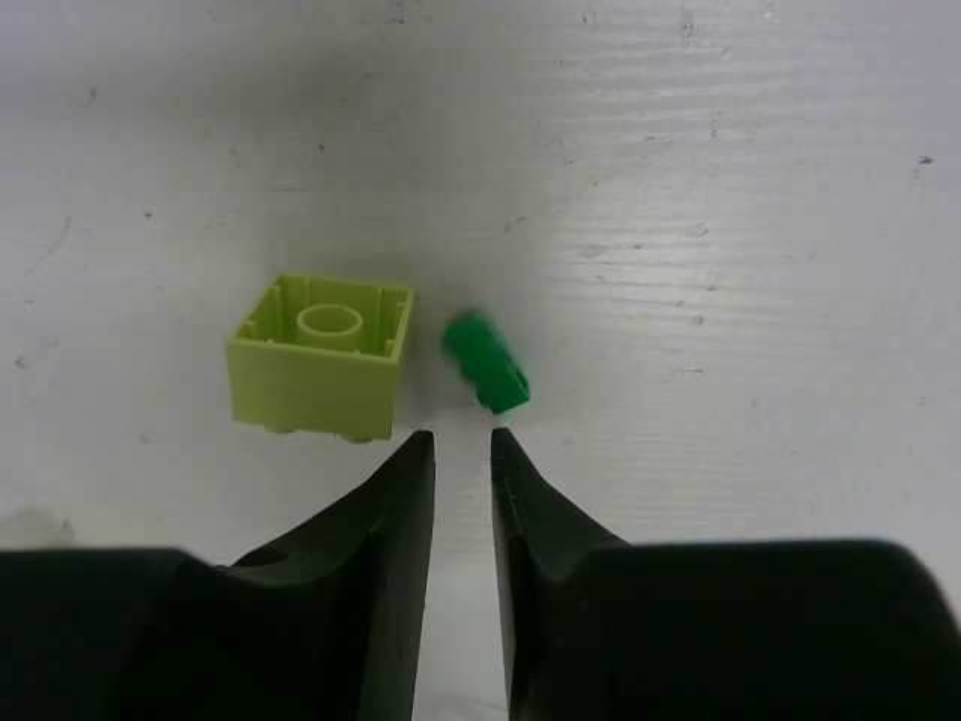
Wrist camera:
Q1. Measuring horizontal pixel position from the image's left edge, is the tiny dark green brick at 484,362 farther from that edge than the upturned lime brick at 319,353?
A1. yes

Q2. If the image's left-right axis were reversed, which side of the upturned lime brick at 319,353 would the tiny dark green brick at 484,362 be on: right or left?
A2. left

